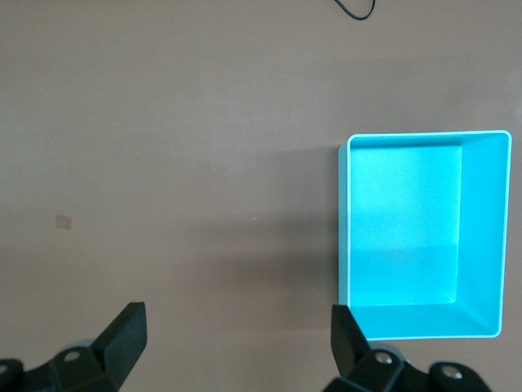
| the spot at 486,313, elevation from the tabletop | 81 millimeters |
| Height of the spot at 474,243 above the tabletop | 40 millimeters |
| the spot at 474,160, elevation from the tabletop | 33 millimeters |
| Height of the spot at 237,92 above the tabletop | 0 millimeters |
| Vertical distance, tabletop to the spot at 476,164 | 40 millimeters |
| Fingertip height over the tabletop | 412 millimeters |
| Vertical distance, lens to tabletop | 569 millimeters |
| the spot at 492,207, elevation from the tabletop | 78 millimeters |
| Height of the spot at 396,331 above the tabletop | 84 millimeters |
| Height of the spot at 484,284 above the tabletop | 70 millimeters |
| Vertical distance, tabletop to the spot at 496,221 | 87 millimeters |
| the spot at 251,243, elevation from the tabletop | 0 millimeters |
